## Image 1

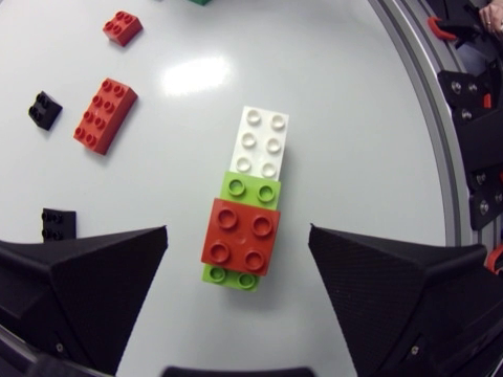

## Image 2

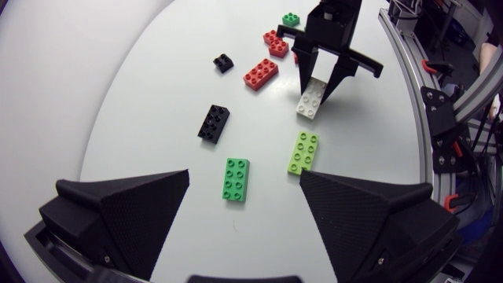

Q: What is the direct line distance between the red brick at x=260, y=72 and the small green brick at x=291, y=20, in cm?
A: 18.3
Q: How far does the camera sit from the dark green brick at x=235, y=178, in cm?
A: 25.4
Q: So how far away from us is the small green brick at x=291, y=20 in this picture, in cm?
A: 35.7
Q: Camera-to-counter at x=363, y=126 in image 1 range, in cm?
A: 19.3
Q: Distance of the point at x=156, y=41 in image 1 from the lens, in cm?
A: 19.2
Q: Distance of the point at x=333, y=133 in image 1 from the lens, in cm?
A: 19.1
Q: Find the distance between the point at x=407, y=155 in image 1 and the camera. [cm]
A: 19.3
